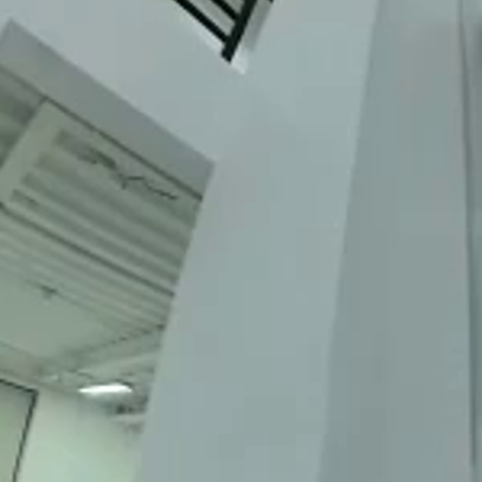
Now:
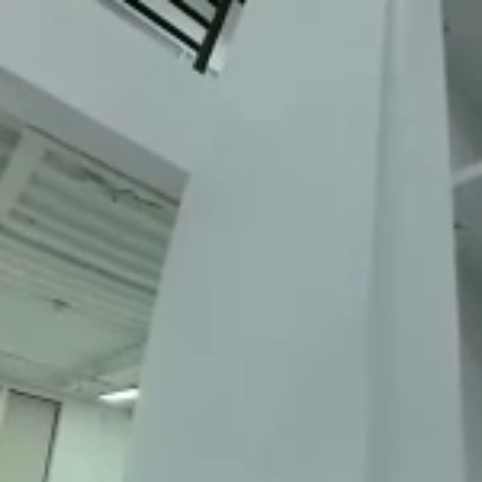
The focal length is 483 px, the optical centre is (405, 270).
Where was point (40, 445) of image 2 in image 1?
[13, 435]
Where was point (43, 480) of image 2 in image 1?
[14, 471]
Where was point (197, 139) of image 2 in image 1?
[224, 130]
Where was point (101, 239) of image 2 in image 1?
[103, 226]
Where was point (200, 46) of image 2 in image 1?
[227, 37]
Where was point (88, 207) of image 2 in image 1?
[95, 192]
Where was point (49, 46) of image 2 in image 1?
[81, 18]
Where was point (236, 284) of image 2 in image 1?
[276, 281]
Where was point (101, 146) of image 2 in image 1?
[125, 128]
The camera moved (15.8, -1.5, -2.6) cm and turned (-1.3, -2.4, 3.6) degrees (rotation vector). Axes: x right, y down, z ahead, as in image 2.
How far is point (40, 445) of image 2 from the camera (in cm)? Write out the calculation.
In image 1: (13, 435)
Lens distortion: too large to triangulate
Depth by eye: about 533.3 cm
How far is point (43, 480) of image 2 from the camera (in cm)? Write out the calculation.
In image 1: (14, 471)
Lens distortion: too large to triangulate
Depth by eye: about 524.0 cm
